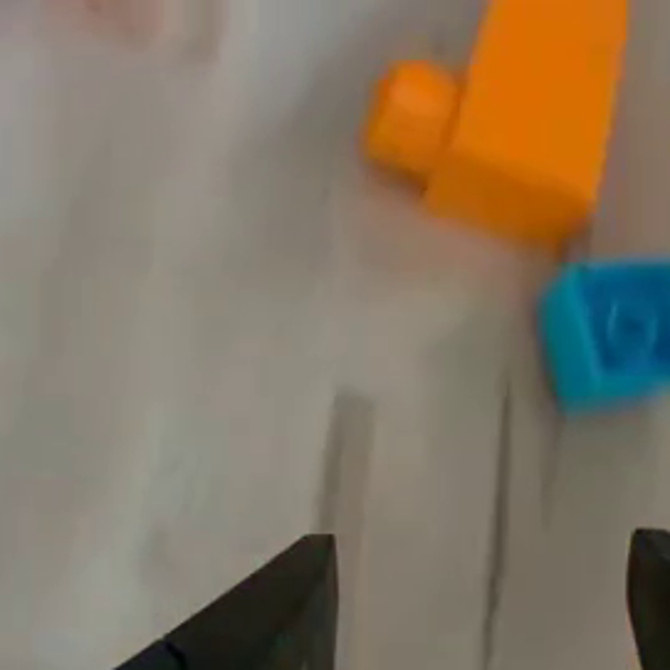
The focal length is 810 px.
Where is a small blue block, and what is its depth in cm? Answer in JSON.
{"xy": [619, 327], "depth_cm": 20.0}
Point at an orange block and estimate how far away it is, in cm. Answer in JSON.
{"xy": [515, 102], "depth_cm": 19.5}
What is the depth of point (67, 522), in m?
0.174
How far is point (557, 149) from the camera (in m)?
0.195
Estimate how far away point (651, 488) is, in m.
0.215
